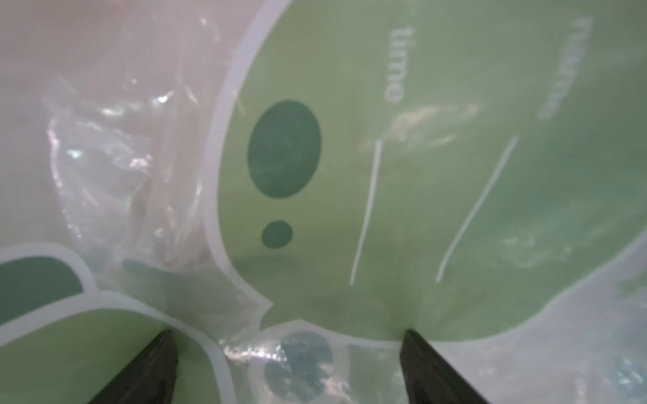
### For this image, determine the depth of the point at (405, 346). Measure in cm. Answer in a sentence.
The distance from the camera to the point at (405, 346) is 9.9 centimeters.

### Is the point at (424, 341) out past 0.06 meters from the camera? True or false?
True

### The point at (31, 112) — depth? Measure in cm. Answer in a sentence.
The range from the camera to the point at (31, 112) is 5.5 centimeters.

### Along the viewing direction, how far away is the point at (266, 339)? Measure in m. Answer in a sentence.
Along the camera's viewing axis, the point at (266, 339) is 0.104 meters out.

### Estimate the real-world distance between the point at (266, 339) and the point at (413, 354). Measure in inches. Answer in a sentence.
A string stretched from the point at (266, 339) to the point at (413, 354) would measure 2.1 inches.

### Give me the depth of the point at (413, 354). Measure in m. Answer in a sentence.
The point at (413, 354) appears at a camera distance of 0.093 meters.

